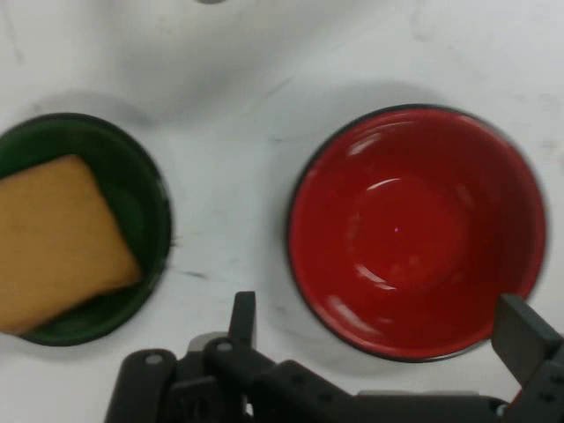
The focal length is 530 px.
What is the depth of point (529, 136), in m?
0.379
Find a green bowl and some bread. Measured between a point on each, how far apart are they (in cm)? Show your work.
Green bowl: at (147, 198), depth ≈ 37.9 cm
Bread: at (57, 237), depth ≈ 36.9 cm
Difference across the image ≈ 6.4 cm
Depth difference = 37.9 - 36.9 = 1.0 cm
Total distance = sqrt(difference across the image^2 + depth difference^2) = sqrt(6.4^2 + 1.0^2) = 6.5 cm
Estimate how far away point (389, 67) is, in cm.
39.1
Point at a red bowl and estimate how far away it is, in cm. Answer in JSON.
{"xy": [414, 230], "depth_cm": 38.0}
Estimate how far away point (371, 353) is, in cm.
34.5
